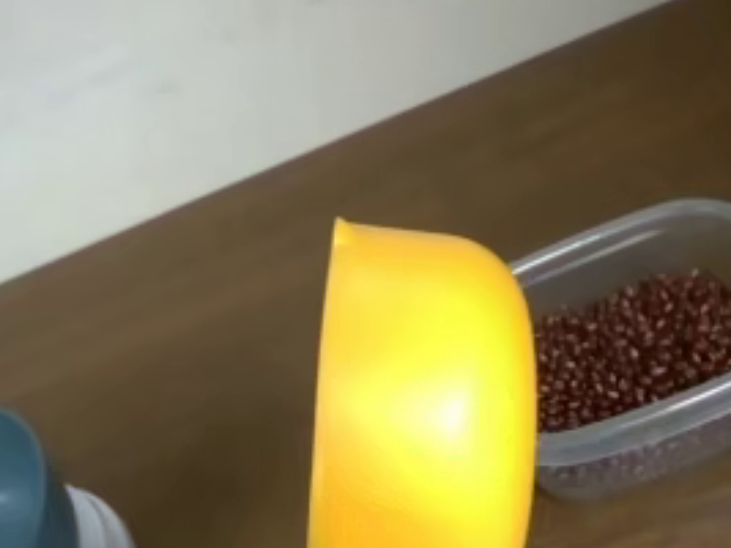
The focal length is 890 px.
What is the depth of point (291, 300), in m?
0.605
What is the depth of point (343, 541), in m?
0.109
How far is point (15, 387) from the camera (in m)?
0.646
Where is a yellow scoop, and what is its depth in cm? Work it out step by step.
Position in the image: (425, 428)
Endpoints: (315, 424), (536, 440)
Span in pixels = √((536 − 315)² + (440 − 424)²) = 222 px
Physical span ≈ 2.9 cm
Distance = focal length × physical span / span in pixels = 890 × 2.9 / 222 = 11.6 cm
